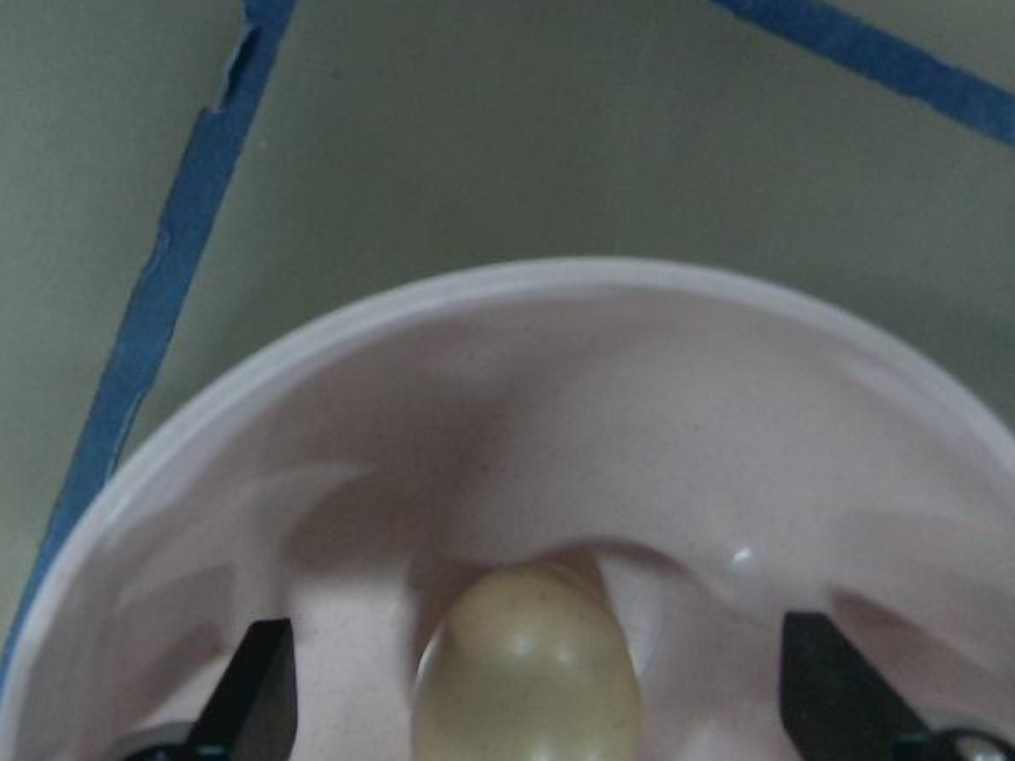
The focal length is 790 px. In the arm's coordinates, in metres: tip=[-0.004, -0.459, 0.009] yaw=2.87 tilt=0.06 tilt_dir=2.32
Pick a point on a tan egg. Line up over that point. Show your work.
Tan egg: pixel (524, 669)
Going straight down, the gripper lands at: (531, 636)
Gap right in the image ≈ -0.003 m
Gap up in the image ≈ 0.004 m
Image right, in the arm's axes = (cos(yaw), sin(yaw)) = (cos(2.87), sin(2.87)) = (-0.963, 0.268)
Image up, in the arm's axes = (-sin(yaw), cos(yaw)) = (-0.268, -0.963)
Move = gap right * image right + gap up * image up = -0.003 * (-0.963, 0.268) + 0.004 * (-0.268, -0.963) = (0.002, -0.005) m
Goal = tip + move = (-0.004, -0.459) + (0.002, -0.005) = (-0.002, -0.464) m
Length of the move = sqrt(0.002^2 + (-0.005)^2) = 0.005 m
Lined up to begin with (within 0.02 m)? 0.005 < 0.02, so yes
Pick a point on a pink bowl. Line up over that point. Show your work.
Pink bowl: pixel (605, 366)
Going straight down, the gripper lands at: (531, 636)
Gap right in the image ≈ 0.016 m
Gap up in the image ≈ 0.053 m
Image right, in the arm's axes = (cos(yaw), sin(yaw)) = (cos(2.87), sin(2.87)) = (-0.963, 0.268)
Image up, in the arm's axes = (-sin(yaw), cos(yaw)) = (-0.268, -0.963)
Move = gap right * image right + gap up * image up = 0.016 * (-0.963, 0.268) + 0.053 * (-0.268, -0.963) = (-0.030, -0.047) m
Goal = tip + move = (-0.004, -0.459) + (-0.030, -0.047) = (-0.034, -0.506) m
Length of the move = sqrt((-0.030)^2 + (-0.047)^2) = 0.056 m
Lined up to begin with (within 0.02 m)? 0.056 >= 0.02, so no
